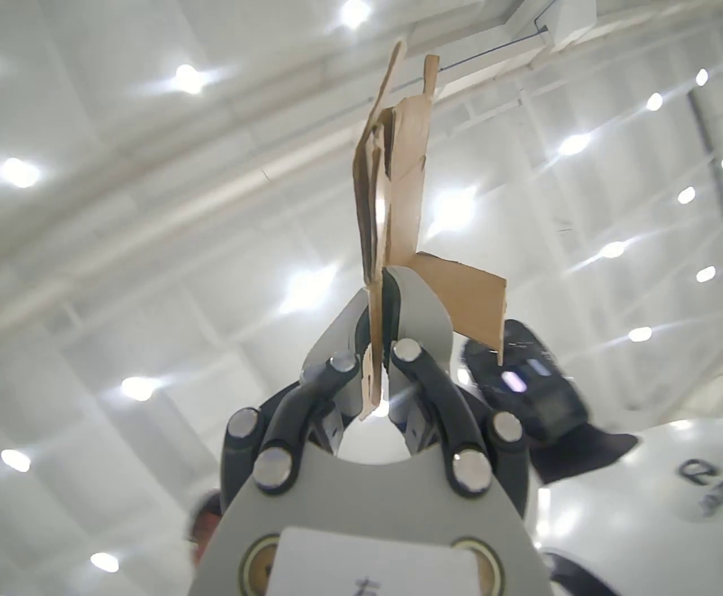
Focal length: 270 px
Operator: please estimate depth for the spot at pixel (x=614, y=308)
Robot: 3.83 m
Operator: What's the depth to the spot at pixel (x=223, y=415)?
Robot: 3.44 m
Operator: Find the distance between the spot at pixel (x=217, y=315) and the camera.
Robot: 3.49 m
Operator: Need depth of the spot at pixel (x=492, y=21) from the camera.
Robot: 3.43 m
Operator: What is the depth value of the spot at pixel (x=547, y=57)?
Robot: 3.36 m
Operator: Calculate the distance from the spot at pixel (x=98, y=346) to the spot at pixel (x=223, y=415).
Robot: 1.97 m
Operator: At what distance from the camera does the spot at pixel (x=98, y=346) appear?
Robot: 3.40 m
